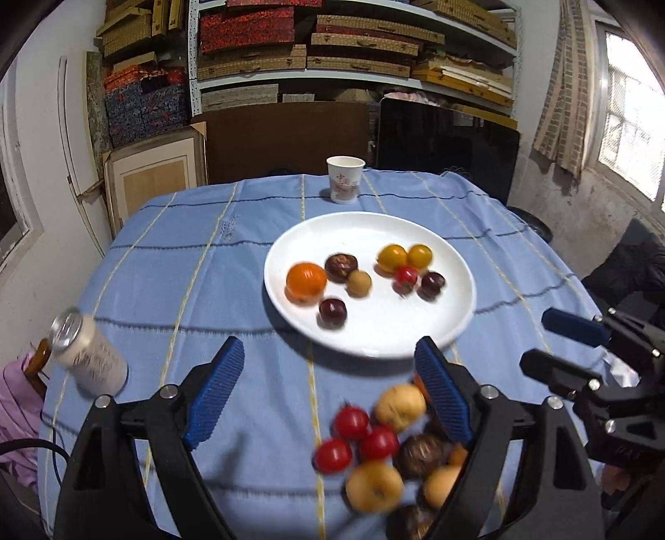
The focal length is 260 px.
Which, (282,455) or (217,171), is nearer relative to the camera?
(282,455)

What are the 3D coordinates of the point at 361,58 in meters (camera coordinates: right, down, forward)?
(0.165, -1.082, 0.935)

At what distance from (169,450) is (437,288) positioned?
29.6 centimetres

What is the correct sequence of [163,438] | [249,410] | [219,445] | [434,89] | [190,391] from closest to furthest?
[163,438] → [190,391] → [219,445] → [249,410] → [434,89]

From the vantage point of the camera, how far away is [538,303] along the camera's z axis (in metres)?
0.298

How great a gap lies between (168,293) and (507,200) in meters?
1.912

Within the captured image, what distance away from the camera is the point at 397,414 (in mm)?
173

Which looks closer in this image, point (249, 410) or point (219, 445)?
point (219, 445)

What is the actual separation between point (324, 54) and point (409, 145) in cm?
65.0

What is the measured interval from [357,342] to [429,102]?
4.826ft

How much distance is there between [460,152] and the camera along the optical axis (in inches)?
46.92

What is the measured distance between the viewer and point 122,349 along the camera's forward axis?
22.5 centimetres

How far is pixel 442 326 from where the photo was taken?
0.261m

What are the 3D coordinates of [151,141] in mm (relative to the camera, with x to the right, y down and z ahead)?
(-910, -683, 947)

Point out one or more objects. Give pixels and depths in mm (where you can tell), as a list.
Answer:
- paper cup (345, 180): 457 mm
- pale can (87, 353)
- counter (200, 291): 304 mm
- white plate (374, 337): 258 mm
- window (632, 125)

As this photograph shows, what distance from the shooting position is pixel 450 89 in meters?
1.045

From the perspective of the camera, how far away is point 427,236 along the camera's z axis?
0.363m

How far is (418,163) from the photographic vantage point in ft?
3.993
